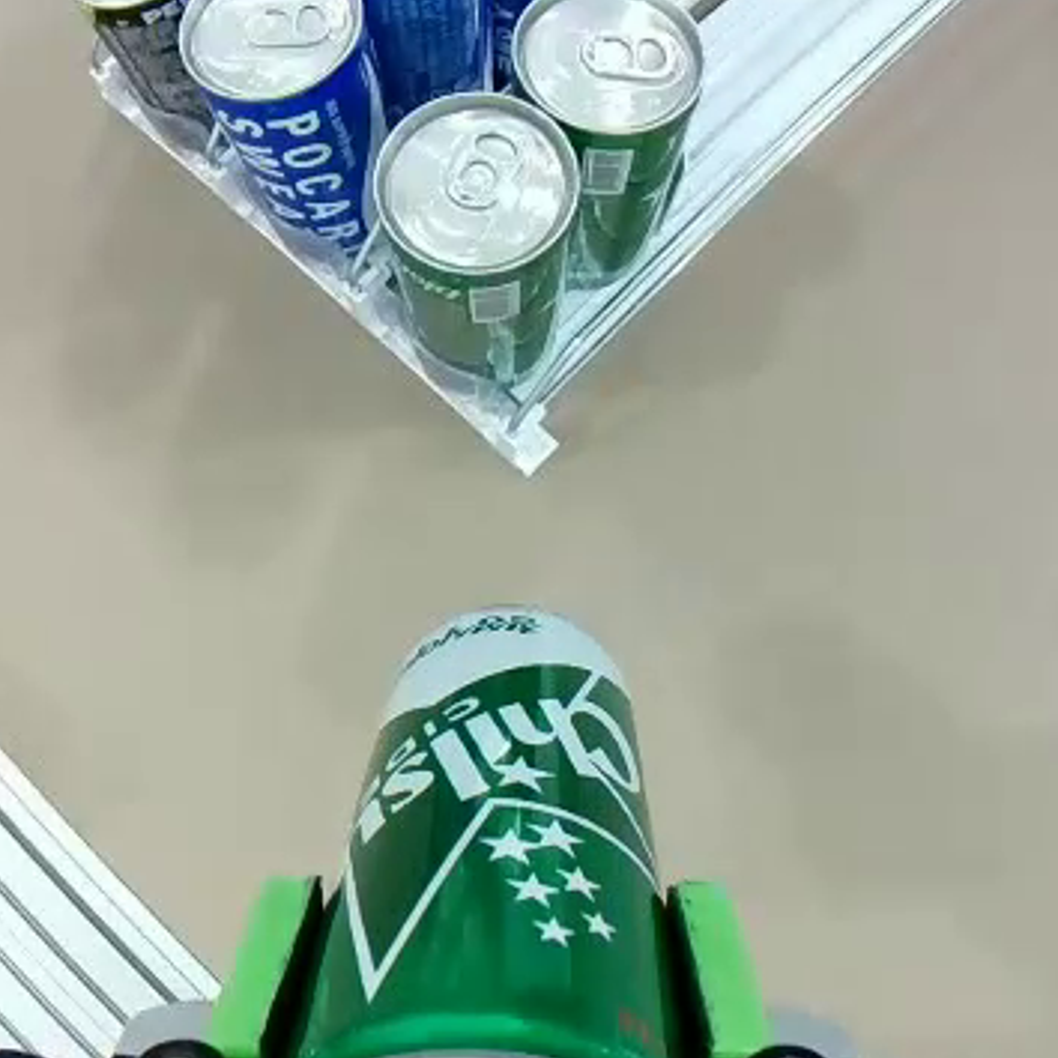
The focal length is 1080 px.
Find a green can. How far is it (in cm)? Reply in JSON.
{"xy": [479, 177], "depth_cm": 25.6}
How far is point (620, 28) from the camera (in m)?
0.255
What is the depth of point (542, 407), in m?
0.391
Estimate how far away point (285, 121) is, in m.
0.270
